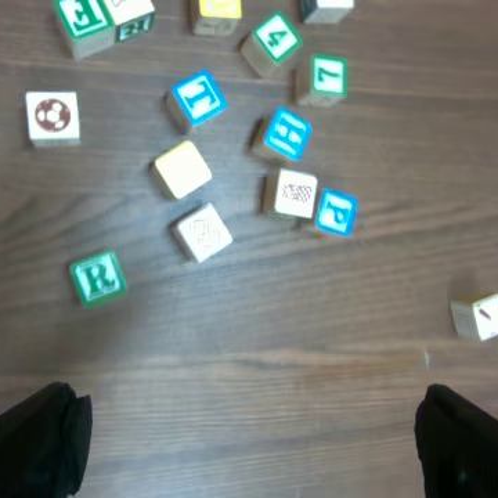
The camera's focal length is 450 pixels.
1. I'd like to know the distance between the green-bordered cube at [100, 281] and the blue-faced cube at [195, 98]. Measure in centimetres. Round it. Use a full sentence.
In the real scene, the green-bordered cube at [100, 281] and the blue-faced cube at [195, 98] are separated by 14 cm, point to point.
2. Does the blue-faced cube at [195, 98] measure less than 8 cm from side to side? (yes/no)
yes
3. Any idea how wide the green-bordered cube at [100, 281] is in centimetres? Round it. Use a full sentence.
The green-bordered cube at [100, 281] has a width of 3 cm.
